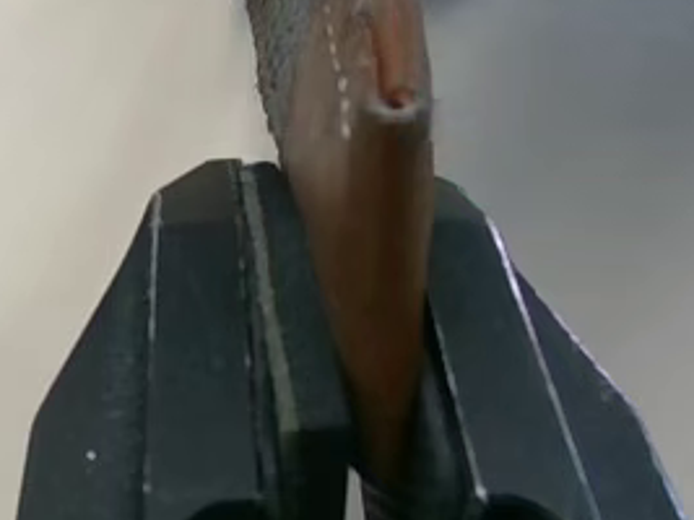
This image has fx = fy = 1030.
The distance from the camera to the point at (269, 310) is 6.6 centimetres.
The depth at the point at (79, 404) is 6.3 centimetres.
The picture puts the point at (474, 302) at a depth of 6.9 centimetres.
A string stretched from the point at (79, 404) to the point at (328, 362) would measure 1.6 centimetres.
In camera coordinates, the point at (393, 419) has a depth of 6.6 centimetres.
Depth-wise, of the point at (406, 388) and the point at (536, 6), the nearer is the point at (406, 388).
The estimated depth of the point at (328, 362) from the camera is 6.4 centimetres.
